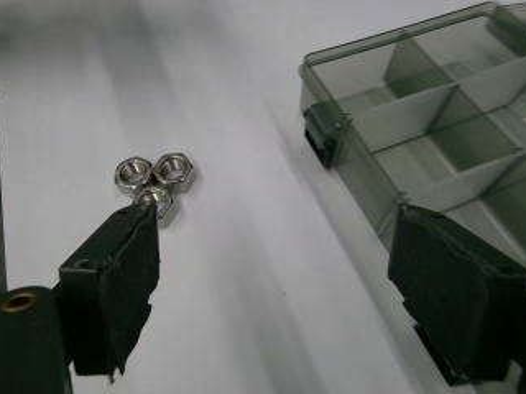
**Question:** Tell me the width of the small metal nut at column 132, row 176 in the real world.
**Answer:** 2.2 centimetres

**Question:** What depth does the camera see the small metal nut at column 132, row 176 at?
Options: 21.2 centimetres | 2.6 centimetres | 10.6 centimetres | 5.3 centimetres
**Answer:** 21.2 centimetres

